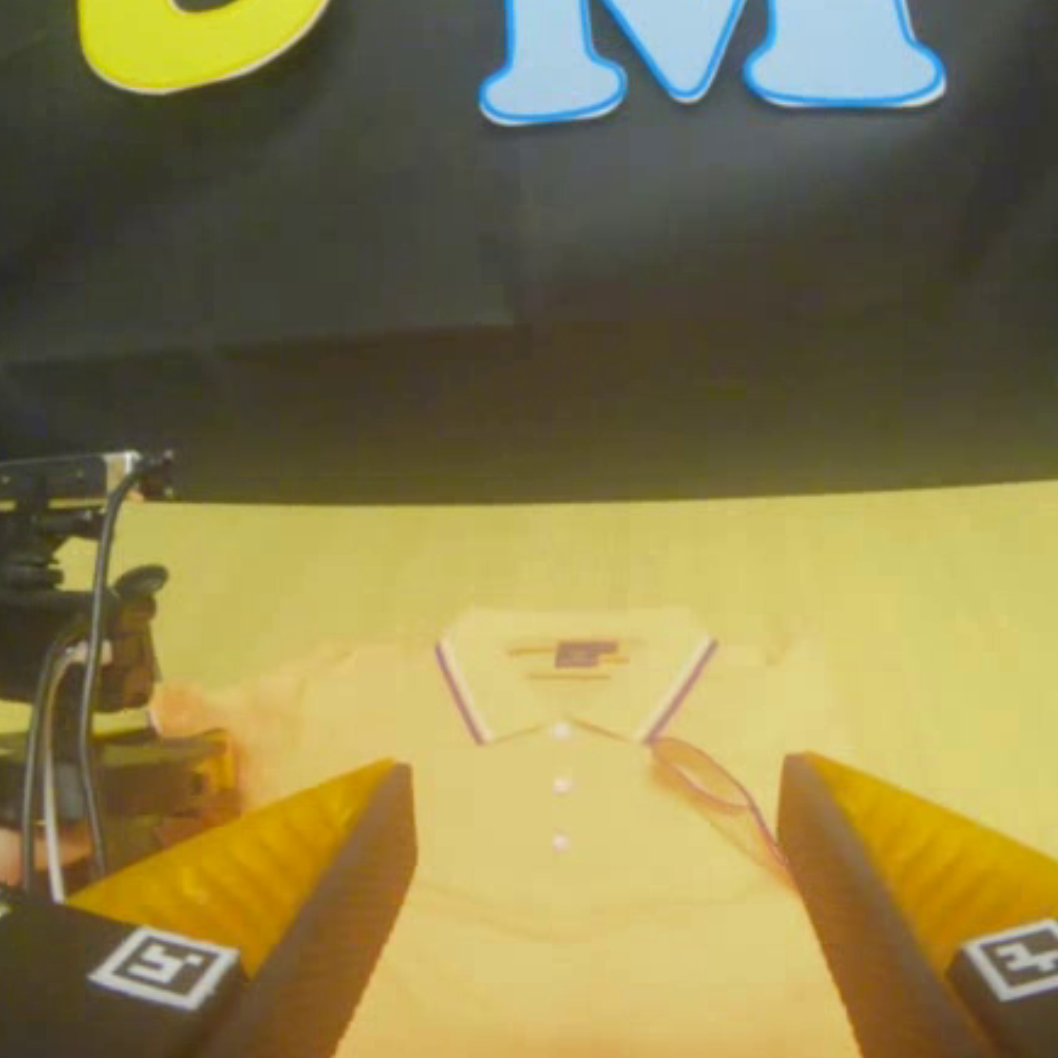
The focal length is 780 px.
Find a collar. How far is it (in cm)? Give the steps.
Pixel: (597, 670)
Edges: (443, 674), (699, 674)
Size in the image = 699 - 443 = 256 px
Physical size ~ 16.0 cm
Depth = focal length * physical size / size in the image = 780 * 16.0 / 256 = 48.8 cm
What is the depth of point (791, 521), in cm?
60.7
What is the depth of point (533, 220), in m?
0.577
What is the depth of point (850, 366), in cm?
60.5
